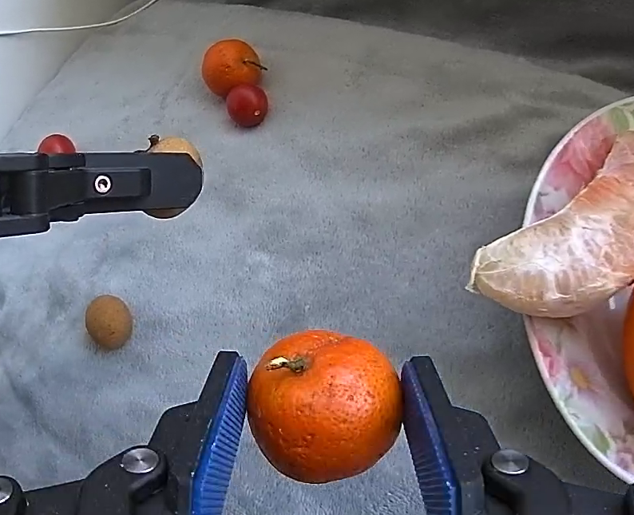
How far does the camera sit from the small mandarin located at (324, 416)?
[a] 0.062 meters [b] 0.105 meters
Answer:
b
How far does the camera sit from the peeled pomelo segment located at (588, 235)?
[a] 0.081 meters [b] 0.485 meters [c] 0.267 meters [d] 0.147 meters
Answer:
d
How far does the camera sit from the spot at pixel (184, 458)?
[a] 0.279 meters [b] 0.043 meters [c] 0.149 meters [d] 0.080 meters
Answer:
d
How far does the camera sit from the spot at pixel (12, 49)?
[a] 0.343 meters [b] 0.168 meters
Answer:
a
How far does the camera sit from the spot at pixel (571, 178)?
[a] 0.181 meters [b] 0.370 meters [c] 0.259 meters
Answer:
a
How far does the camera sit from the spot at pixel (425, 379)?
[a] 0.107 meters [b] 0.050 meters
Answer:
a
